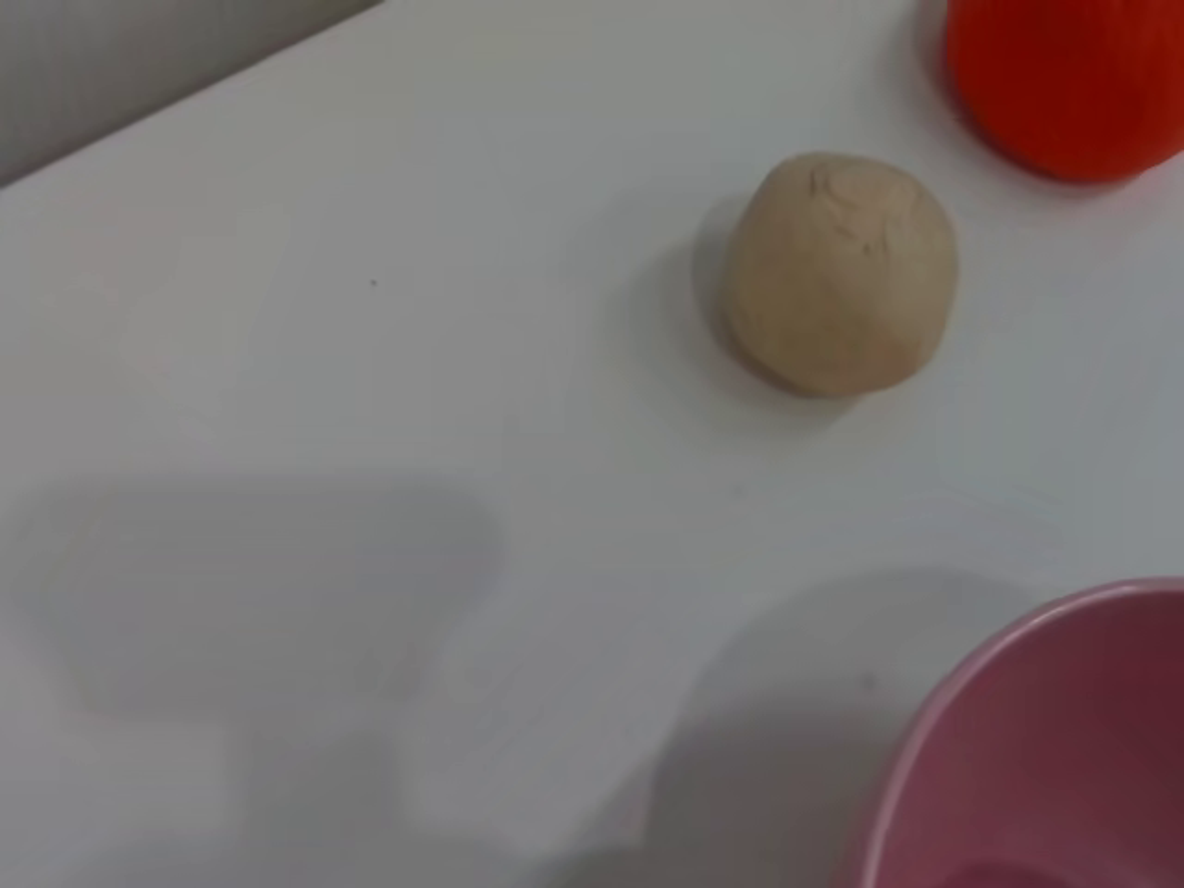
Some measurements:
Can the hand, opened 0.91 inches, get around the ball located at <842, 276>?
no
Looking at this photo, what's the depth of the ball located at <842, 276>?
10 inches
